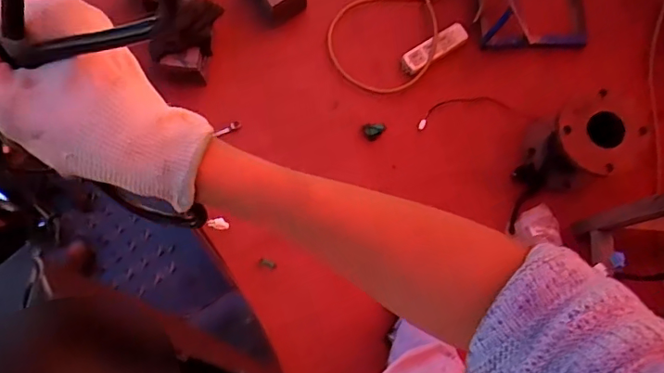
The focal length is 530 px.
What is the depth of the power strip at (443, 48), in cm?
135.9
